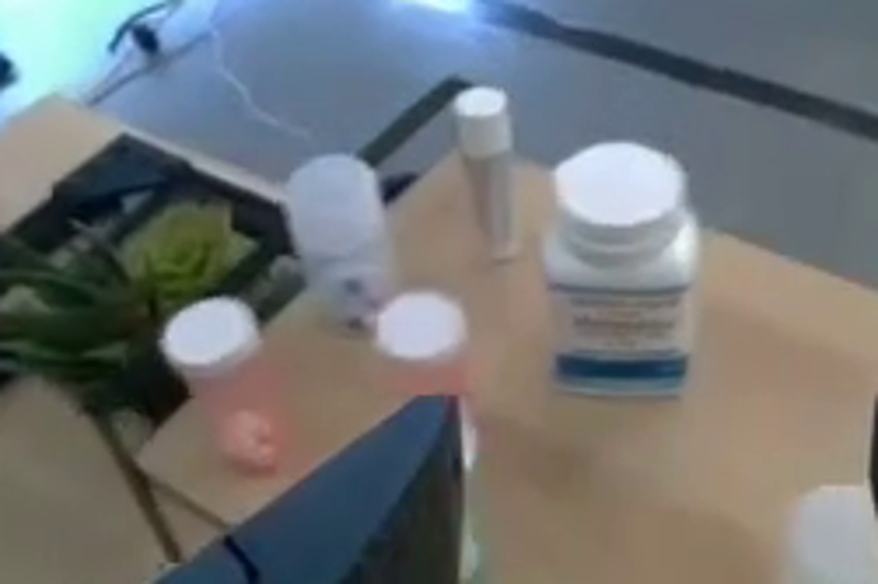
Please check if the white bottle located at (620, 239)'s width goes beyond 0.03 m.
Yep.
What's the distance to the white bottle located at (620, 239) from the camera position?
About 0.341 m.
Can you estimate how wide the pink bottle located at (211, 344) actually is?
About 0.030 m.
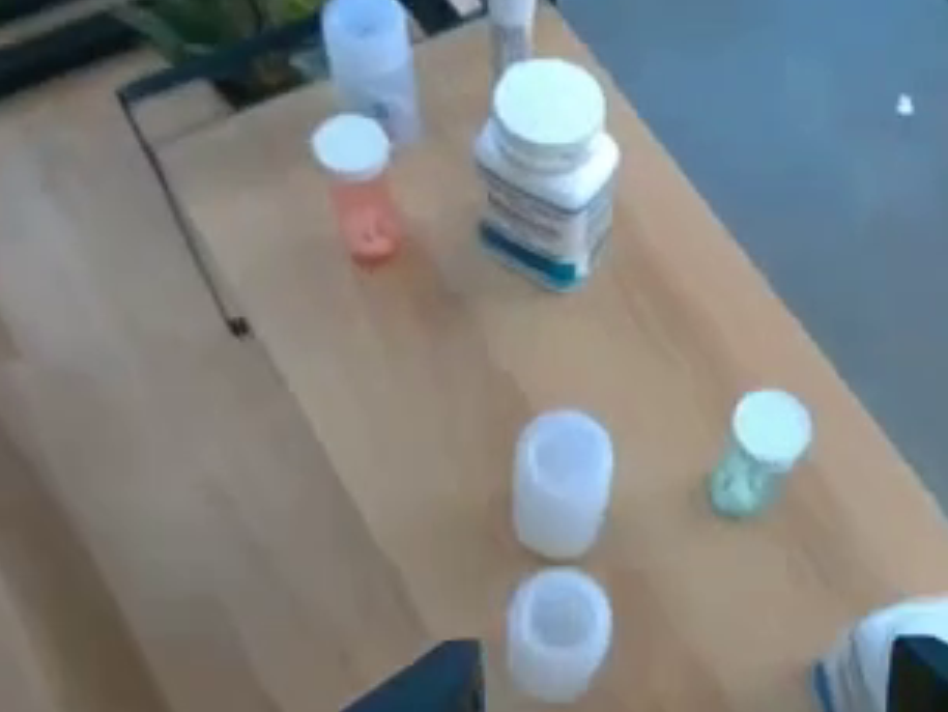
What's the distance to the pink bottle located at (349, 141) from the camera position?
About 0.363 m.
